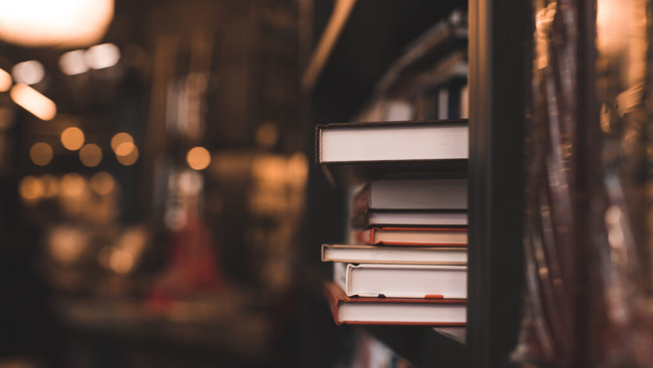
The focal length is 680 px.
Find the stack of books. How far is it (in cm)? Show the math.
Pixel: (398, 221)
Endpoints: (395, 122), (402, 323)
Size in the image = √((402 − 395)² + (323 − 122)²) = 201 px
True size ≈ 19.6 cm
Depth = focal length × true size ÷ size in the image = 680 × 19.6 ÷ 201 = 66.3 cm
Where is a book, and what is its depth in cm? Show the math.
Pixel: (391, 148)
Endpoints: (315, 152), (467, 146)
Size in the image = √((467 − 315)² + (152 − 146)²) = 152 px
True size ≈ 14.4 cm
Depth = focal length × true size ÷ size in the image = 680 × 14.4 ÷ 152 = 64.4 cm
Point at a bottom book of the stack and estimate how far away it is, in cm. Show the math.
Pixel: (393, 310)
Endpoints: (330, 305), (465, 315)
Size in the image = √((465 − 330)² + (315 − 305)²) = 135 px
True size ≈ 13.1 cm
Depth = focal length × true size ÷ size in the image = 680 × 13.1 ÷ 135 = 66.0 cm
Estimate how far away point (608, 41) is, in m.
0.49
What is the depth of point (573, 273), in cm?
47.9
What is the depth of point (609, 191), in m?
0.48
